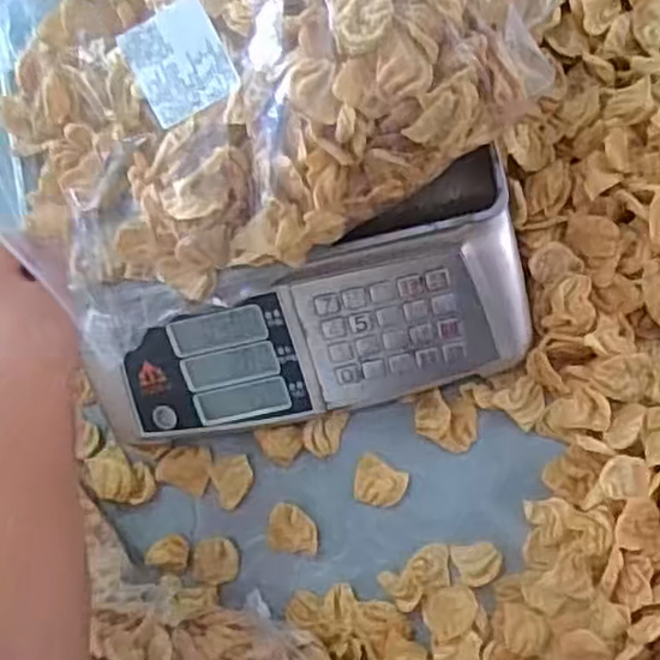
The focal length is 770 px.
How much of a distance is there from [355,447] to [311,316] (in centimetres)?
11.6

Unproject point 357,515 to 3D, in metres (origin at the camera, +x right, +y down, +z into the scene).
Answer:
(0.023, 0.149, 0.610)

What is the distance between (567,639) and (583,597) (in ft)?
0.113

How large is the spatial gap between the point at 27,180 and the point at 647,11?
0.476 m

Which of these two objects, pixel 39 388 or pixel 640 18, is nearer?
pixel 39 388

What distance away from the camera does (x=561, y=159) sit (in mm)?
590

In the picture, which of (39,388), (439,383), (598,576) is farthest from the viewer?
(439,383)

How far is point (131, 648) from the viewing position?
20.70 inches

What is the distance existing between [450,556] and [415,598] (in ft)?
0.137

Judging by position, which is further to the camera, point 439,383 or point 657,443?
point 439,383

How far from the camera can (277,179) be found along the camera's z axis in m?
0.496

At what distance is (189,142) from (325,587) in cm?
34.9

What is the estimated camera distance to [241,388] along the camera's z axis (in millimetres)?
615

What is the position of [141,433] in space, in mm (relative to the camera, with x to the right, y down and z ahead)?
(-147, 84, 628)

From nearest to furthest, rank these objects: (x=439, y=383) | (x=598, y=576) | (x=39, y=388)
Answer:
(x=39, y=388) → (x=598, y=576) → (x=439, y=383)

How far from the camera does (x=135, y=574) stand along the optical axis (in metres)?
0.627

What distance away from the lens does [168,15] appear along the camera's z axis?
0.487 metres

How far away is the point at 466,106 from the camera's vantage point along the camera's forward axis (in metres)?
0.452

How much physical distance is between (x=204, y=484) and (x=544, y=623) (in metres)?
0.292

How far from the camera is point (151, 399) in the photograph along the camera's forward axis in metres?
0.619

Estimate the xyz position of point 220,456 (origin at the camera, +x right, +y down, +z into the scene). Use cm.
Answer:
(-8.8, 10.6, 64.6)

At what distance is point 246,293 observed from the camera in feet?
1.733

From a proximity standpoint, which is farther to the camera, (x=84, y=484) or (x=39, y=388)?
(x=84, y=484)
